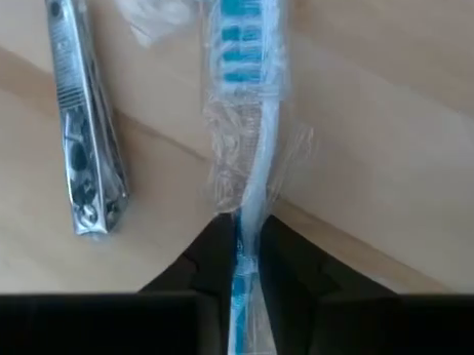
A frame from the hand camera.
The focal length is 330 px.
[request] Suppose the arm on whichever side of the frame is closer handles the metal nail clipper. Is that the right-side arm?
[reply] No
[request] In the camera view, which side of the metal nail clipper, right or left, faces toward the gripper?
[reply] Right
